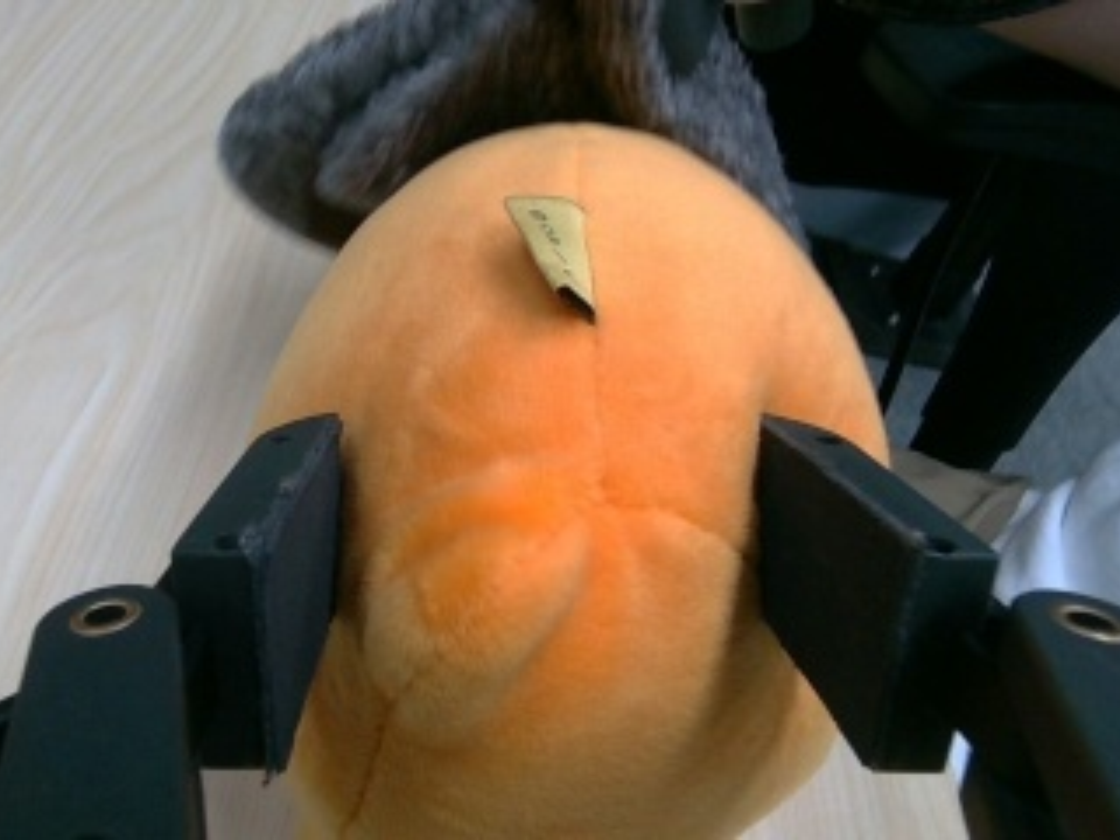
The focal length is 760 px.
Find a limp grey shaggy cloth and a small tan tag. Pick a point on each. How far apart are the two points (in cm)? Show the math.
Limp grey shaggy cloth: at (442, 71), depth ~ 14.2 cm
Small tan tag: at (544, 215), depth ~ 9.5 cm
Offset across the image ~ 4.2 cm
Depth offset = 14.2 - 9.5 = 4.7 cm
Straight-line distance = sqrt(offset across the image**2 + depth offset**2) = sqrt(4.2**2 + 4.7**2) = 6.3 cm
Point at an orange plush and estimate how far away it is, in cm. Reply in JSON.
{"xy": [561, 694], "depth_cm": 8.1}
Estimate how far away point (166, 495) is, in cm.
19.3
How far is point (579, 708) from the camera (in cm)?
8.1
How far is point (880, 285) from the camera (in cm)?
141.2
